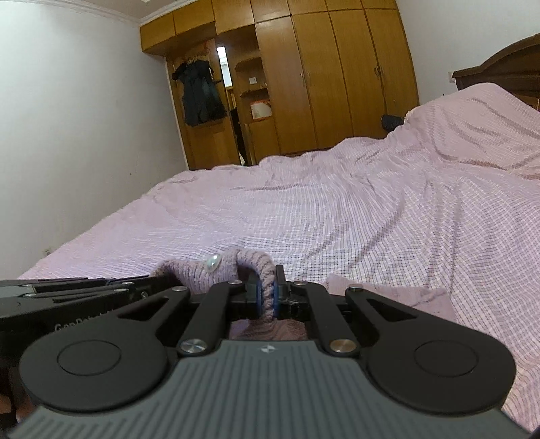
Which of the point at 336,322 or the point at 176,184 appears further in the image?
the point at 176,184

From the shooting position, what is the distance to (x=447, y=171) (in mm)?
592

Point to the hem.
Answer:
[257,267]

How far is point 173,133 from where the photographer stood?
3.144 metres

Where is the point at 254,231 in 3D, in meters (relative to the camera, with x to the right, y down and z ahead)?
(-0.037, 0.039, 0.607)

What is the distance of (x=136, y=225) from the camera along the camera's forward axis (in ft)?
2.601

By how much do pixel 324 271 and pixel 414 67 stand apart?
2845mm

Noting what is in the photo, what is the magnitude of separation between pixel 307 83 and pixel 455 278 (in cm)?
256.1

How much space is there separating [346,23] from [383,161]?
2.247 m

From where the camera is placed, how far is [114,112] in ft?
6.849

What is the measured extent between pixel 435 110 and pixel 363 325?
1.312 m

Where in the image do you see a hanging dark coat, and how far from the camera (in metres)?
(199,95), 2.819 metres

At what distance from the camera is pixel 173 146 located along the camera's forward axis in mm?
3121

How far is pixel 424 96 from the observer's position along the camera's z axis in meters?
2.065

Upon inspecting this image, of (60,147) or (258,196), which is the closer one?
(258,196)

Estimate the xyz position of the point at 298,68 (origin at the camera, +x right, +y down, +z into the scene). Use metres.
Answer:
(0.304, -1.571, 2.334)

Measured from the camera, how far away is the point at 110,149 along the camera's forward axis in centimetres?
204.1

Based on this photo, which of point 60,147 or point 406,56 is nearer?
point 60,147

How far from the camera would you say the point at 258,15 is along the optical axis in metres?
2.172
